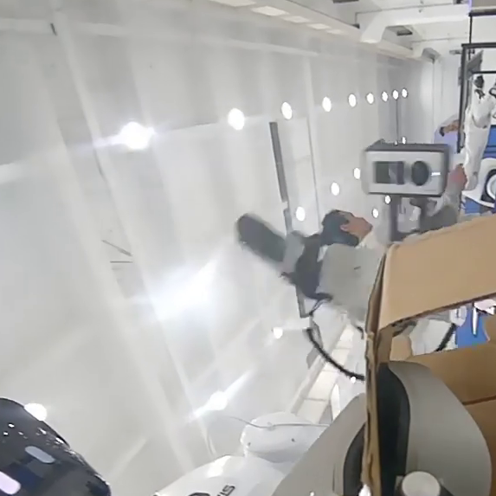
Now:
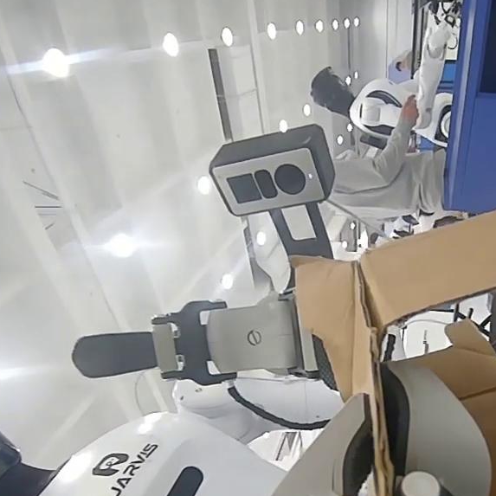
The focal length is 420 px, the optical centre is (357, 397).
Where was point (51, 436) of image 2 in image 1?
[112, 471]
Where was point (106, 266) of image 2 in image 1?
[169, 316]
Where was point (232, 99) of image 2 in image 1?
[289, 165]
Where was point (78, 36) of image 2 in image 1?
[154, 110]
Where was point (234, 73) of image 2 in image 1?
[291, 142]
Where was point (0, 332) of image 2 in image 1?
[70, 374]
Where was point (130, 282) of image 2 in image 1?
[189, 330]
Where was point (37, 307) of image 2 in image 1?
[105, 352]
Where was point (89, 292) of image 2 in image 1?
[152, 338]
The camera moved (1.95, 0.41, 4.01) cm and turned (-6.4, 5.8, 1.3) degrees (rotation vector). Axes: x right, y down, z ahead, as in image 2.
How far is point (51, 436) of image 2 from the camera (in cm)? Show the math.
In image 1: (112, 471)
Lens distortion: too large to triangulate
Depth ≈ 378.0 cm
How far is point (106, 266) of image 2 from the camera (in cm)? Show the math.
In image 1: (169, 316)
Lens distortion: too large to triangulate
Depth ≈ 416.3 cm
